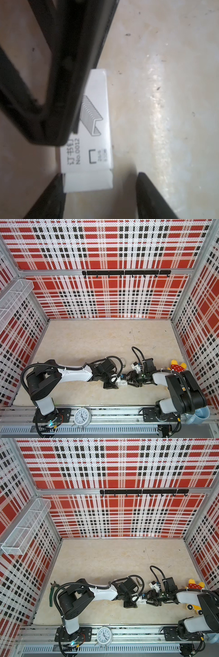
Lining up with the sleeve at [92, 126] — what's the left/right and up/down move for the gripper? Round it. 0 centimetres left / 3 centimetres up
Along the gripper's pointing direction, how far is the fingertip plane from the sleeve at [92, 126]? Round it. Approximately 1 centimetre
